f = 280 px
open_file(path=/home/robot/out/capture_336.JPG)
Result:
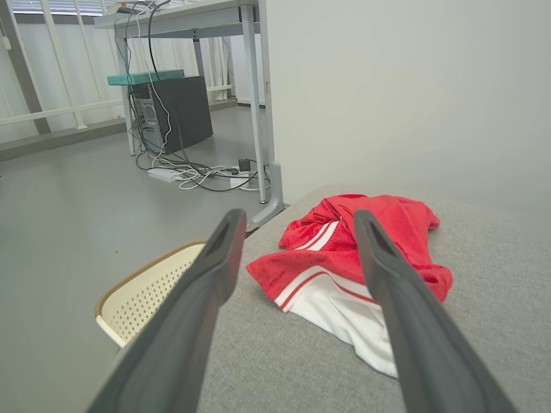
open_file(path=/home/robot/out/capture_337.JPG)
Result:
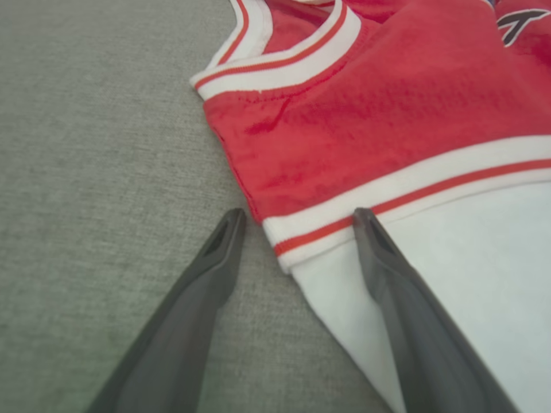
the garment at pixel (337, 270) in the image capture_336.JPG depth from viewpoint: 0.8 feet.
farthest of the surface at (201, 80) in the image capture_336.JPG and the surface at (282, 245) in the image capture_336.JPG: The surface at (201, 80) in the image capture_336.JPG.
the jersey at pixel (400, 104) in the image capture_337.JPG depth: 0.4 feet.
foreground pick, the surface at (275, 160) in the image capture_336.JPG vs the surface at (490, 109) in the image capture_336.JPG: The surface at (490, 109) in the image capture_336.JPG.
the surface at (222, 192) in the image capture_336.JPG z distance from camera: 4.7 feet.
